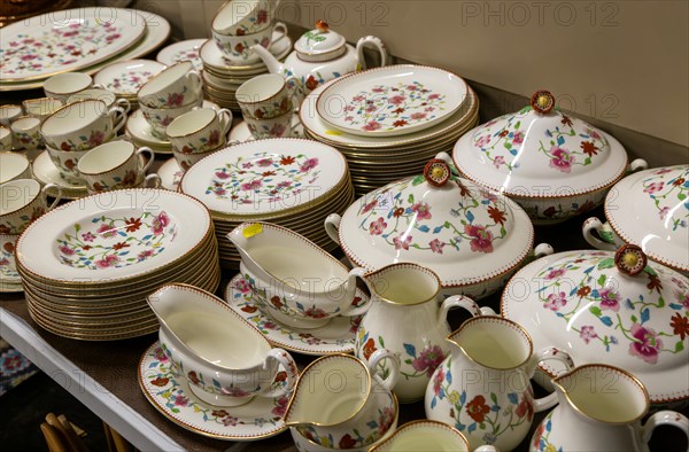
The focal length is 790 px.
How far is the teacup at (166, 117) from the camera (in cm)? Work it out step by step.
Edge pixels: (139, 108), (203, 103)
Actual span ~ 13.9 cm
Span in pixels = sqrt((203 - 139)**2 + (108 - 103)**2) = 64 px
Depth = focal length * actual span / span in pixels = 790 * 13.9 / 64 = 171.6 cm
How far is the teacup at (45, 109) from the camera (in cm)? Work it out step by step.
Edge pixels: (24, 111), (63, 105)
Actual span ~ 9.2 cm
Span in pixels = sqrt((63 - 24)**2 + (111 - 105)**2) = 39 px
Depth = focal length * actual span / span in pixels = 790 * 9.2 / 39 = 186.4 cm
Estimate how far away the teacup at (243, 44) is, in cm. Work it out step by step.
Edge pixels: (214, 43), (287, 34)
Actual span ~ 16.9 cm
Span in pixels = sqrt((287 - 214)**2 + (43 - 34)**2) = 74 px
Depth = focal length * actual span / span in pixels = 790 * 16.9 / 74 = 180.4 cm
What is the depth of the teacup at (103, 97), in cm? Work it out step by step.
Edge pixels: (69, 97), (131, 105)
Actual span ~ 14.5 cm
Span in pixels = sqrt((131 - 69)**2 + (105 - 97)**2) = 63 px
Depth = focal length * actual span / span in pixels = 790 * 14.5 / 63 = 181.8 cm
